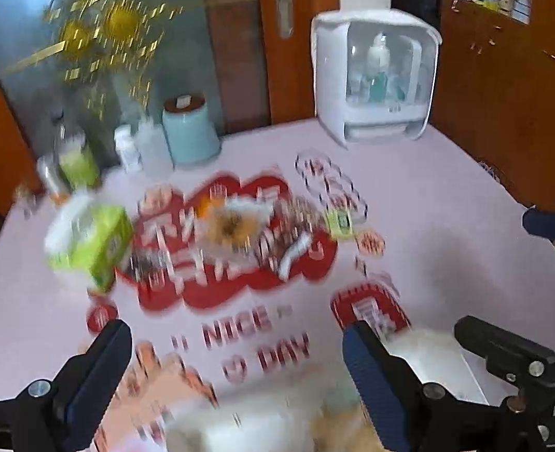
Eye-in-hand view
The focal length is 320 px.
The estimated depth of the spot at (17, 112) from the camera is 50.6cm.
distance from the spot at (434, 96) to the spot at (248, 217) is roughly 229.7cm
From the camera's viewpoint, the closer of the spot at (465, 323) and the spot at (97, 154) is the spot at (465, 323).
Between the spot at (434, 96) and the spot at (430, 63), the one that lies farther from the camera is the spot at (434, 96).
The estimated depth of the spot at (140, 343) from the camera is 39.0cm.
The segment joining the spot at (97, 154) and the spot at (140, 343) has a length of 51.3cm.
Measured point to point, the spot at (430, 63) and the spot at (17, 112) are 92.8cm apart.
